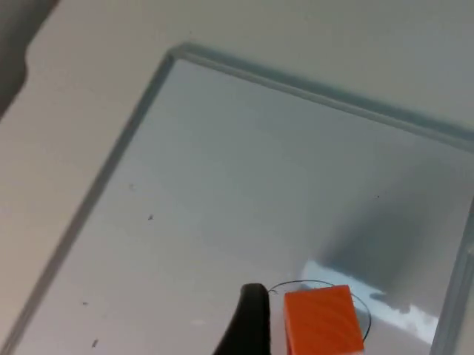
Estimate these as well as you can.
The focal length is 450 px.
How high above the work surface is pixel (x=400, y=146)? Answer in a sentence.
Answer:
Its height is 0.0 centimetres.
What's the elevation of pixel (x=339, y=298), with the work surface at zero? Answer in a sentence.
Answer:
Its height is 10.4 centimetres.
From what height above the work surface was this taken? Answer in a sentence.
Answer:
The camera is at 46.3 centimetres.
